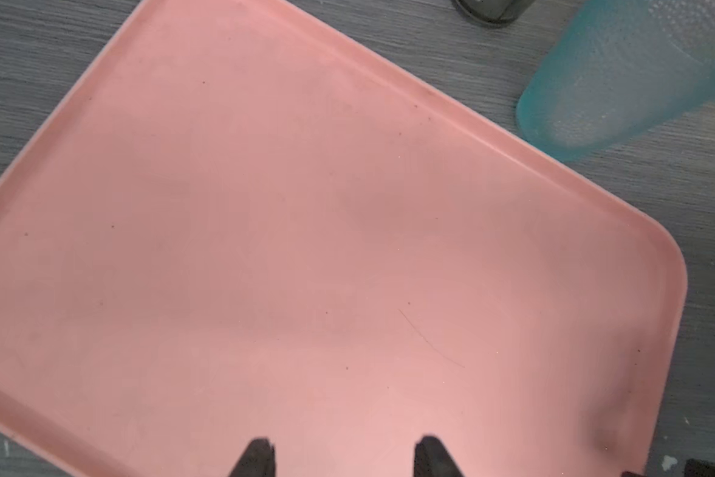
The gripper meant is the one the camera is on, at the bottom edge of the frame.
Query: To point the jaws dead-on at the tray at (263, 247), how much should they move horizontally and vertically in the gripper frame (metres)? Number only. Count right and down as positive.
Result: -0.043, 0.029
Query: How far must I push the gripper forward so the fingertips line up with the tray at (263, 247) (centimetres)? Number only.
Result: 15.1
